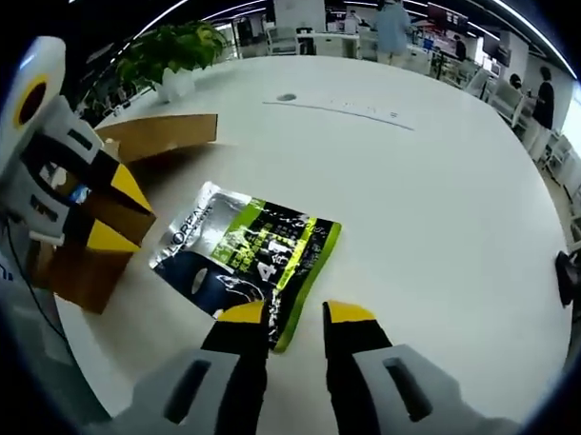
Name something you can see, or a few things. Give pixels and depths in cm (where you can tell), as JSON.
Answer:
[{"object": "sachet", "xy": [245, 261], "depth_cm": 16.5}, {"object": "cardboard shoe box", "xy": [104, 213]}, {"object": "white bench", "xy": [437, 208], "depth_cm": 17.6}]

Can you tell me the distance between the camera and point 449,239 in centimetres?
15.4

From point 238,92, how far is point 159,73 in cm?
25.7

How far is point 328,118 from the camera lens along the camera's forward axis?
0.966 feet

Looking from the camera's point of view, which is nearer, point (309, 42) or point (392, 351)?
point (392, 351)

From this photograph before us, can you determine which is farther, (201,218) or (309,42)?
(309,42)

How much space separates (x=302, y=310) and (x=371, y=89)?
476 millimetres

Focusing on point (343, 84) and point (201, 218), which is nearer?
point (201, 218)

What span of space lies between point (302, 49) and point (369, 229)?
341.6 cm

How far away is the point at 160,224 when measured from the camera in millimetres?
203

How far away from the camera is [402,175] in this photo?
0.680 ft

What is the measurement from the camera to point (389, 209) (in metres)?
0.183

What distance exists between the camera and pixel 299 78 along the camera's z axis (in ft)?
1.470

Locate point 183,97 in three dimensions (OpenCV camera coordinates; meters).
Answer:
(-0.361, -0.398, 0.512)

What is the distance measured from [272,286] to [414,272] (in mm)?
120

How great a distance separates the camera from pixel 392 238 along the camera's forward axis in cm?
16.5

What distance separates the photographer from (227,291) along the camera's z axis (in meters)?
0.151

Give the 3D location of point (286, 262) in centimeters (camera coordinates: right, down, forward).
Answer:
(-0.4, 3.7, 16.2)
